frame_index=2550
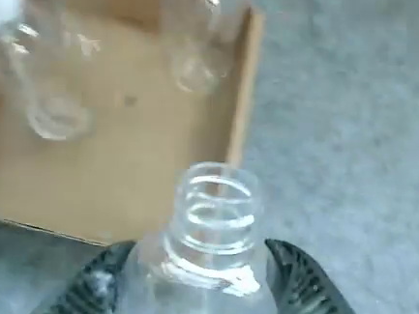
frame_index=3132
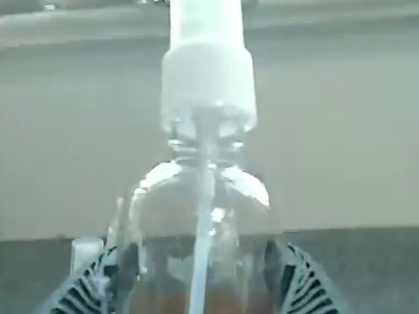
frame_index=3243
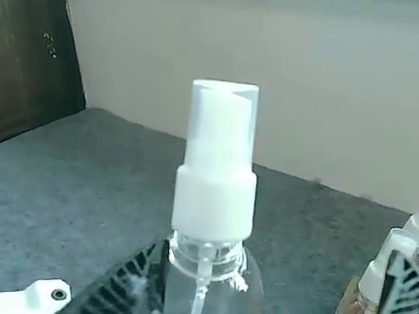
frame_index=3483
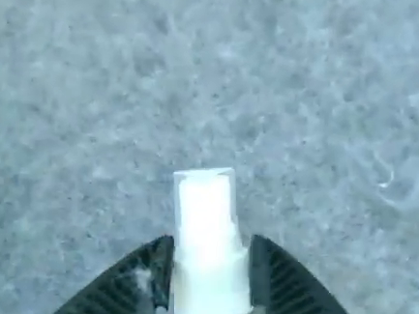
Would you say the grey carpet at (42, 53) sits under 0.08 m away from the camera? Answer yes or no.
no
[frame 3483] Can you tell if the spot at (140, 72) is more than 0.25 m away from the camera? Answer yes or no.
no
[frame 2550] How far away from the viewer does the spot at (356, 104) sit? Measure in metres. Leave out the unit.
0.293
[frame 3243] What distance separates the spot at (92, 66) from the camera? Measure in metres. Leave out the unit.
0.755
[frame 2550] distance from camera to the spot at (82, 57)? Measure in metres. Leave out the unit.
0.286
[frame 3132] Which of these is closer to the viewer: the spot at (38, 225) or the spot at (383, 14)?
spot at (383, 14)
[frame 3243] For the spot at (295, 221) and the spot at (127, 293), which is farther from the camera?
spot at (295, 221)
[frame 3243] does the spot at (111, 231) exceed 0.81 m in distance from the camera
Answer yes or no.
no
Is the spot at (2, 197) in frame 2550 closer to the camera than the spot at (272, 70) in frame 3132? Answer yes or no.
yes
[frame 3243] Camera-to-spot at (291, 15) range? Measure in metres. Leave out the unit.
0.485
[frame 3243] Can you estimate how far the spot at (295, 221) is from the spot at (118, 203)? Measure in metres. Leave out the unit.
0.196
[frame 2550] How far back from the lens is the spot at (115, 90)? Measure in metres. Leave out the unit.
0.282
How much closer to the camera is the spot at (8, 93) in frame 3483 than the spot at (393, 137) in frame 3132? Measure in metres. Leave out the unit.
0.310
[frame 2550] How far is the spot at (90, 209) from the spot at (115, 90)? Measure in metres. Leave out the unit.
0.078
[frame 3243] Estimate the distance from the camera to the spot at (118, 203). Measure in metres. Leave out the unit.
0.490
